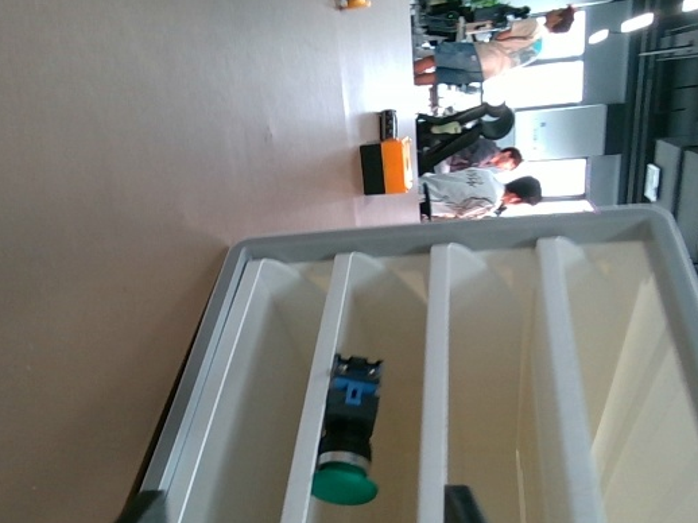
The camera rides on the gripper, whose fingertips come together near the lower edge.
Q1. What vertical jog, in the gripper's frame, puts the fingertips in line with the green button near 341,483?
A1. down by 1.4 in

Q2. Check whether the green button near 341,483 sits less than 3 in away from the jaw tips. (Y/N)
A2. N

